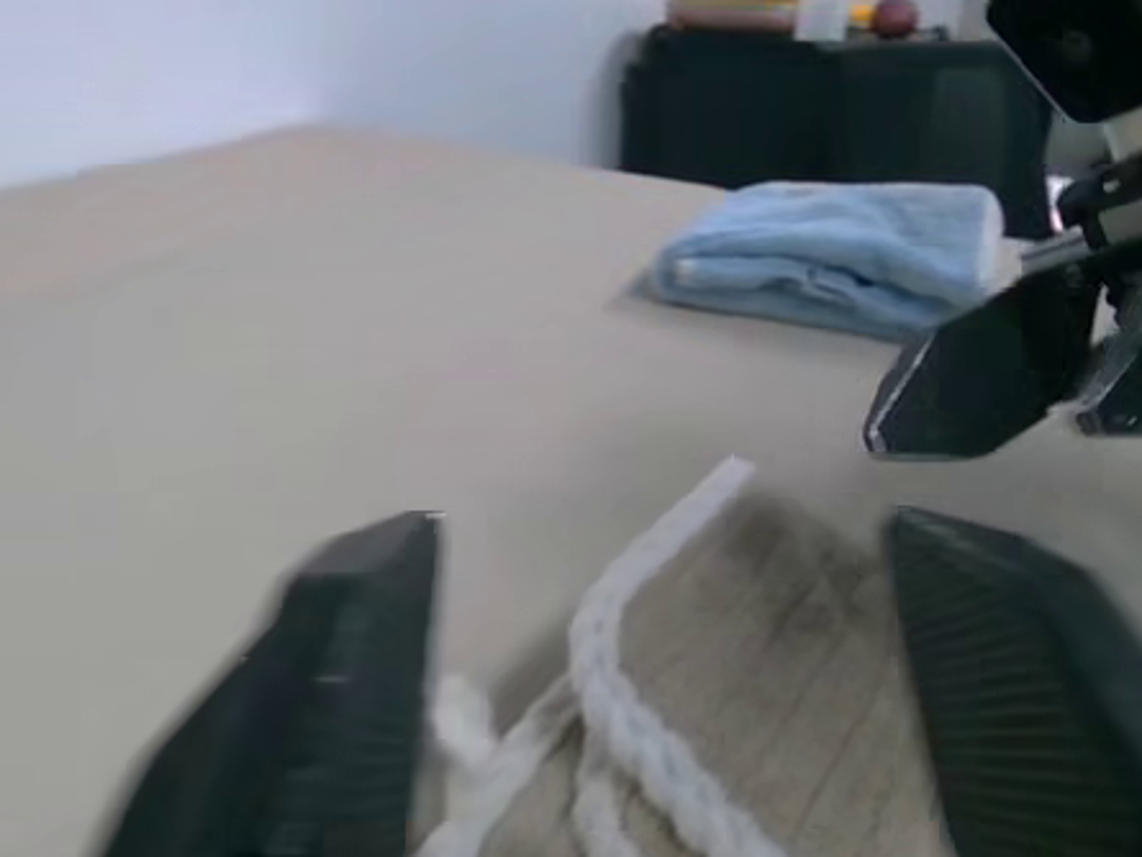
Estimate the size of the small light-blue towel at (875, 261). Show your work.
Actual size ≈ 16.0 cm
Edge pixels: (658, 258), (999, 264)
Size in pixels = √((999 - 658)² + (264 - 258)²) = 341 px
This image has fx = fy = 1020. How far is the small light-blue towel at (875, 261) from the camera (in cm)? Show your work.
Depth = focal length · actual size / size in pixels = 1020 · 16.0 / 341 = 47.9 cm
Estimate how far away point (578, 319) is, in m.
0.481
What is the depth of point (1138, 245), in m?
0.210
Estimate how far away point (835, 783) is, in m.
0.203
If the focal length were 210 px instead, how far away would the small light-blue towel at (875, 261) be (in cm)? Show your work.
Depth = focal length · actual size / size in pixels = 210 · 16.0 / 341 = 9.9 cm
